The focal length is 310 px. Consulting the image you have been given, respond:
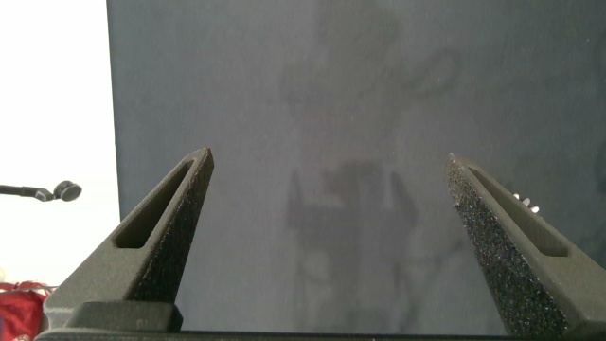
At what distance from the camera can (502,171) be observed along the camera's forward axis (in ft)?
0.974

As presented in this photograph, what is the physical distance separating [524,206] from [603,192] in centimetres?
28.2

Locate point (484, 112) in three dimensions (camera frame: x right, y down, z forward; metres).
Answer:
(0.177, -0.057, 0.298)

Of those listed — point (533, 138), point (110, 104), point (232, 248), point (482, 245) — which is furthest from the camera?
point (110, 104)

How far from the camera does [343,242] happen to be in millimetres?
327

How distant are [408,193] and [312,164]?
0.338 ft

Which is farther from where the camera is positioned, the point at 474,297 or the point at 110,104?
the point at 110,104

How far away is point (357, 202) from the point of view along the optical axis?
32.3 centimetres

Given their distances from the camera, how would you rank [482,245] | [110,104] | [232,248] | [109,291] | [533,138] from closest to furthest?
[109,291] < [482,245] < [533,138] < [232,248] < [110,104]

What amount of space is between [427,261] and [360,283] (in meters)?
0.073

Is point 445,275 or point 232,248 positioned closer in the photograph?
point 445,275

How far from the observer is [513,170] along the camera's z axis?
0.295m

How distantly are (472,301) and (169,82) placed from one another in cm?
40.2

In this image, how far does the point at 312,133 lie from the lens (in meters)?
0.328

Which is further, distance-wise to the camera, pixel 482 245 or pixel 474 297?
pixel 474 297

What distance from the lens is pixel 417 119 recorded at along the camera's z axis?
30.9 centimetres

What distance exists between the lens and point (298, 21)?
327 millimetres

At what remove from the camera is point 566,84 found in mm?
285

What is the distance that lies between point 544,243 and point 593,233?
289 mm

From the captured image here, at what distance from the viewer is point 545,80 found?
288 millimetres

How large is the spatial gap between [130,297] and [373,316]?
1.016 feet

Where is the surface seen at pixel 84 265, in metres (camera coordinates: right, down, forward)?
(-0.050, 0.022, 0.070)

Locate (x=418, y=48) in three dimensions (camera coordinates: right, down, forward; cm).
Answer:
(11.6, -12.2, 30.7)
